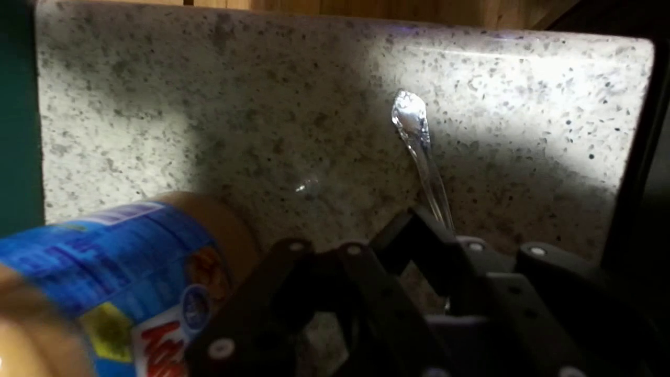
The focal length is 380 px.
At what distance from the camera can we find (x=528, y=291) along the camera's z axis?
9.7cm

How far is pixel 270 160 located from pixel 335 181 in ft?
0.144

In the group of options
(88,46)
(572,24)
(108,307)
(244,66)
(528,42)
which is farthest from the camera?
(572,24)

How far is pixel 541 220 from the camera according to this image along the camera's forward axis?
21.3cm

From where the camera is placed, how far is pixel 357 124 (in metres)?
0.224

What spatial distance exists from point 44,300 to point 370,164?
0.162 metres

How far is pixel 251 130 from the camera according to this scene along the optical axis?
240mm

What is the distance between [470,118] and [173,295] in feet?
0.569

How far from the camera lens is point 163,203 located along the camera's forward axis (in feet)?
0.693

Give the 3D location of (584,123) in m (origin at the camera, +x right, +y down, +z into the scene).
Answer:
(0.128, -0.034, 0.200)

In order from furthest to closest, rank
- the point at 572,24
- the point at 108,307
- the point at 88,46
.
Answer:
the point at 572,24 > the point at 88,46 > the point at 108,307

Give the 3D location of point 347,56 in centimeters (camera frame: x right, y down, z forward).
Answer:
(0.6, -7.5, 21.8)

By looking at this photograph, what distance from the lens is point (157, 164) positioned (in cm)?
26.2

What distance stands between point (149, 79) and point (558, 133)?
247 millimetres

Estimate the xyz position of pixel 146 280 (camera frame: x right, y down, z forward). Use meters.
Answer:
(-0.080, 0.039, 0.161)

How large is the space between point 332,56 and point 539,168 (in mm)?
130

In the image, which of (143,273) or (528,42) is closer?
(143,273)

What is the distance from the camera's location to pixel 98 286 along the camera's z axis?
0.144 meters

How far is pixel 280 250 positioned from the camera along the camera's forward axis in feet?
0.405

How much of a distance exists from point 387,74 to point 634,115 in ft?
0.417

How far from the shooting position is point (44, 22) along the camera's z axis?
0.859 feet

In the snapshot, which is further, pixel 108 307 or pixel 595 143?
pixel 595 143

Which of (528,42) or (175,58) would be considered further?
(175,58)
